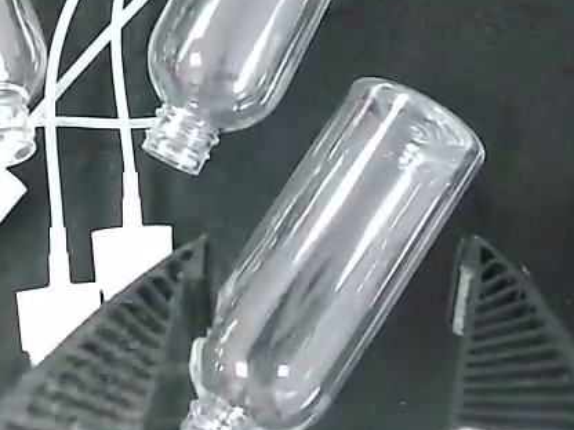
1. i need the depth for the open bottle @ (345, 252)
Approximately 15.9 centimeters.
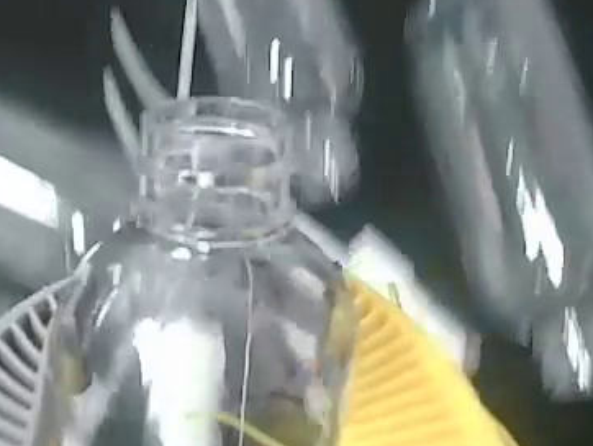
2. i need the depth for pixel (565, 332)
Approximately 20.7 centimeters.
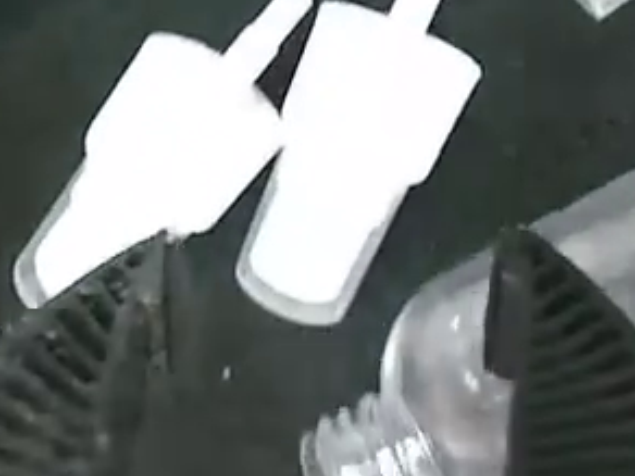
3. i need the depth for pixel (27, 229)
Approximately 14.8 centimeters.
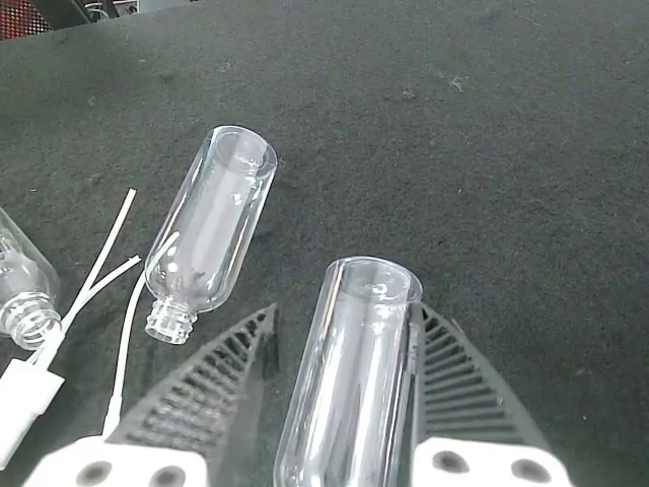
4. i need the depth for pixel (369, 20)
Approximately 32.0 centimeters.
